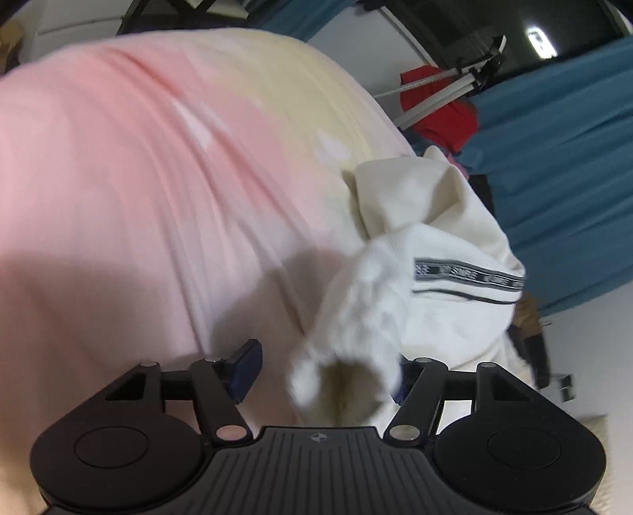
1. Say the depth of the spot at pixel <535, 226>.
I'd estimate 146.8 cm.
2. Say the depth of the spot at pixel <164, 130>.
I'd estimate 17.9 cm.
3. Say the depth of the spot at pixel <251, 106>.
I'd estimate 25.8 cm.
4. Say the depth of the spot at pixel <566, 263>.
I'd estimate 149.0 cm.
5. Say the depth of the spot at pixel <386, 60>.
I'd estimate 132.0 cm.
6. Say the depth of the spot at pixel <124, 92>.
I'd estimate 15.9 cm.
